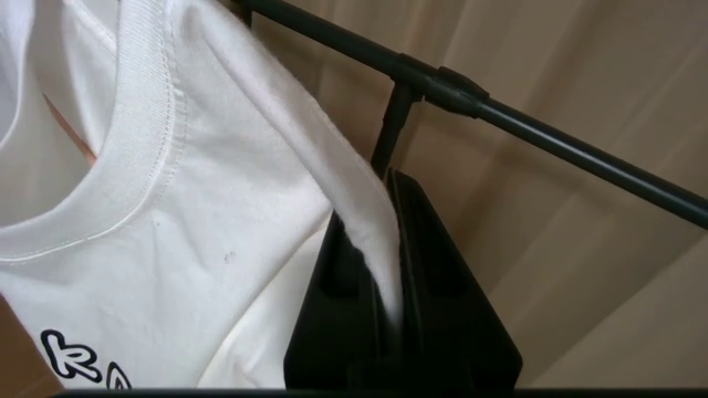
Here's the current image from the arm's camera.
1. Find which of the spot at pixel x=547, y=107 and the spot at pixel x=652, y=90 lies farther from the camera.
spot at pixel x=547, y=107
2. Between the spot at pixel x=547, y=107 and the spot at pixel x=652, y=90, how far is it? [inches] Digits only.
4.4
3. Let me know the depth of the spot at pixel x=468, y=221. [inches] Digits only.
24.2
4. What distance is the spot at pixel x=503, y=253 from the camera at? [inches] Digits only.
23.3
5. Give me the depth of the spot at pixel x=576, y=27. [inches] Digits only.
17.1
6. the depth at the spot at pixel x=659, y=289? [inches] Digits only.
19.3
